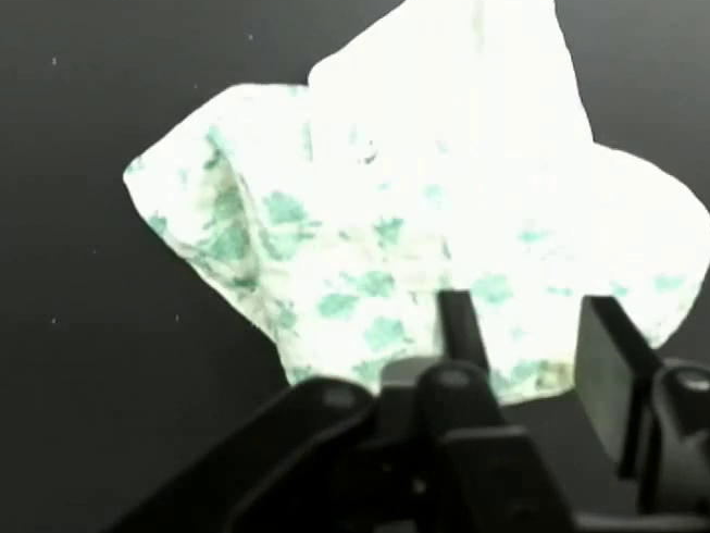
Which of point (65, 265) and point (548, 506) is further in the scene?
point (65, 265)

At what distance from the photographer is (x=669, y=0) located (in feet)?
0.981

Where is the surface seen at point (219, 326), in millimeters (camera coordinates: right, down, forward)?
(-52, 23, 310)

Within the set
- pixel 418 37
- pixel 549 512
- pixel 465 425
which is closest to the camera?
pixel 549 512

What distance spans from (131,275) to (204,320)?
1.27 inches

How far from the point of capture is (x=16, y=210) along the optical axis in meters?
0.298

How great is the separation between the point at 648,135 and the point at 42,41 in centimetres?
22.9

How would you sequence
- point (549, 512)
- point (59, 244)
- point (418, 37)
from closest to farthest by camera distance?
point (549, 512), point (418, 37), point (59, 244)

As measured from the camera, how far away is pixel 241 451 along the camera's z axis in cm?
10.7

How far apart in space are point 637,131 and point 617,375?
0.189m

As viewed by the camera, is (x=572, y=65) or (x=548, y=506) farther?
(x=572, y=65)

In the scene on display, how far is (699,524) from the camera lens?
0.321 ft

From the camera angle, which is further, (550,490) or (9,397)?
(9,397)

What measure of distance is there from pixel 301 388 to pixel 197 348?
0.200 meters

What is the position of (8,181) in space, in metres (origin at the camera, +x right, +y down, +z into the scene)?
(-0.126, -0.031, 0.296)

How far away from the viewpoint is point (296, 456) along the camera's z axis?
0.347ft

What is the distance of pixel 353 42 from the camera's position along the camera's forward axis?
0.294 metres

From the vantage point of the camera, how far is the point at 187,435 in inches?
12.51

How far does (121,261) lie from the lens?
304 millimetres

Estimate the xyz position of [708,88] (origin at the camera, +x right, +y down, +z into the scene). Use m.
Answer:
(0.138, -0.070, 0.306)

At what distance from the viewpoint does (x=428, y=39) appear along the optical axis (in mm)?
278

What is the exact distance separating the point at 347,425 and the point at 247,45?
21.0cm

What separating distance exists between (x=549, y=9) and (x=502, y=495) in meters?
0.234
